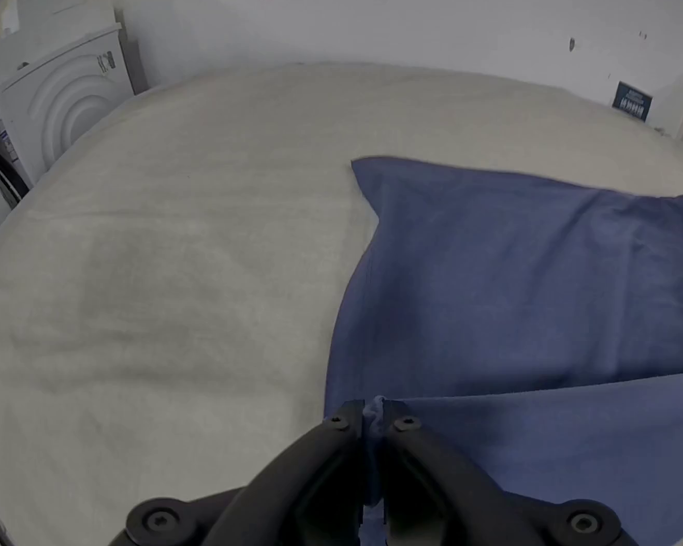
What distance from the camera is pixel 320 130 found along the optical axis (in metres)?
0.354

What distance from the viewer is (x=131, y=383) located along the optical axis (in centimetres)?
15.8

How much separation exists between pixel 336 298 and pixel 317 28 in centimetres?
95.6

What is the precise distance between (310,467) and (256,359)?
0.358 ft

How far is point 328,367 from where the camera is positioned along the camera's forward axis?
6.30 inches

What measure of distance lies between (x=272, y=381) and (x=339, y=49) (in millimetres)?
983

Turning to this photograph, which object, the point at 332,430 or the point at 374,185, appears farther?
the point at 374,185

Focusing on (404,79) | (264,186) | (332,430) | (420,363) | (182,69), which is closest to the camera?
(332,430)

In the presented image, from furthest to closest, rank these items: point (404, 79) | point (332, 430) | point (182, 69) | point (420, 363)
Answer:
point (182, 69), point (404, 79), point (420, 363), point (332, 430)

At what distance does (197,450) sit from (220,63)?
118.5cm

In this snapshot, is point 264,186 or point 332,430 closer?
point 332,430

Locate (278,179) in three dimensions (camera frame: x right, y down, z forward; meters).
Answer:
(-0.065, -0.093, 0.282)

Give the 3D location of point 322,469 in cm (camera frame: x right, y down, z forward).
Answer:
(-0.6, 5.2, 6.7)

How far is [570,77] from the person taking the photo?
60.7 cm

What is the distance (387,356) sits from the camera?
0.525 ft

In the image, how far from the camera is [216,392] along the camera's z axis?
155 millimetres

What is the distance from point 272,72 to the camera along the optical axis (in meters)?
0.677

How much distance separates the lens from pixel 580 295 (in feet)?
0.561

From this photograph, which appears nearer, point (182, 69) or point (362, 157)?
point (362, 157)

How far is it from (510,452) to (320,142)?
346mm

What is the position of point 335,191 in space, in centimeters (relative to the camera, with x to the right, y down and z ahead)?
(-0.7, -7.5, 26.3)

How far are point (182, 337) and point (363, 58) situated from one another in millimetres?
949

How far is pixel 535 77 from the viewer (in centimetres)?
65.9
